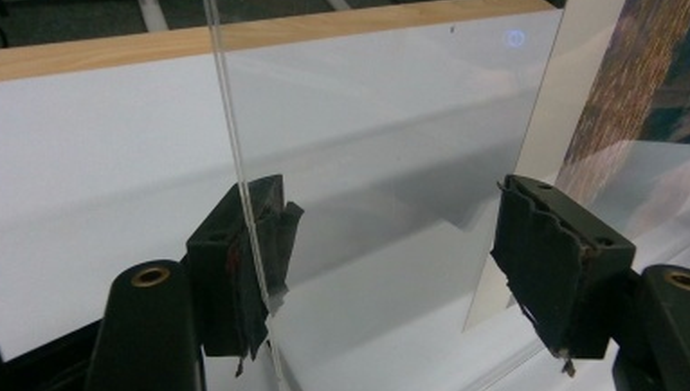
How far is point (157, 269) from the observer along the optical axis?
0.230 feet

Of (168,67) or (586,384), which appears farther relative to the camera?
(168,67)

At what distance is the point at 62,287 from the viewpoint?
200mm

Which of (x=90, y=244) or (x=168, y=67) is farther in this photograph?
(x=168, y=67)

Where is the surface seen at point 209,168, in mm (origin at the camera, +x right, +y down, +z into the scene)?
(-90, -18, 261)

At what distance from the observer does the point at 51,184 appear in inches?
9.30

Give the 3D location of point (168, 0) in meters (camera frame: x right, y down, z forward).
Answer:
(-0.705, -0.778, 1.548)

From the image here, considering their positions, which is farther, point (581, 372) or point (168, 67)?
point (168, 67)

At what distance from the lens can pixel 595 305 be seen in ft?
0.242

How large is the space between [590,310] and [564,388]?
16.7cm

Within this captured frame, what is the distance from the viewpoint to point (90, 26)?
1373mm

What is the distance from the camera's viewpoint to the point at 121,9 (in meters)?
1.464

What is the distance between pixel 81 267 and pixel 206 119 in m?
0.130

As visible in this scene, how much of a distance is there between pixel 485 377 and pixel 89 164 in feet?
0.873

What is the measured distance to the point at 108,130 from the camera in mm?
270

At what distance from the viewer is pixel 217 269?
7.3 cm

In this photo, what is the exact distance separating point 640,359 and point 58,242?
25.5 centimetres

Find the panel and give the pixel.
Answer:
[379,109]
